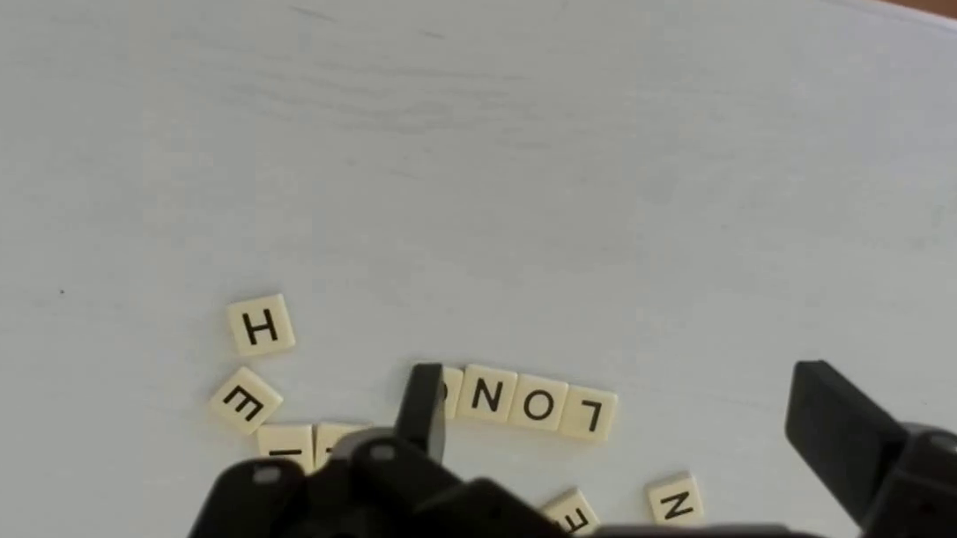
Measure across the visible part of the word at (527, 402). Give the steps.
True size ≈ 1.9 cm
Opposite edges: (524, 426), (532, 375)
Size in the image = √((532 − 524)² + (426 − 375)²) = 52 px
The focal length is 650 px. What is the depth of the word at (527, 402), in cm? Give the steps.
Distance from the camera = focal length × true size / size in the image = 650 × 1.9 / 52 = 23.8 cm
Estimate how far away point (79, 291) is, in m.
0.212
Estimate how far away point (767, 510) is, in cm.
25.4
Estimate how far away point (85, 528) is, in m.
0.231
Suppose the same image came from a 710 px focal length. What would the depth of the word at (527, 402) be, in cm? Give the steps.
Distance from the camera = focal length × true size / size in the image = 710 × 1.9 / 52 = 25.9 cm
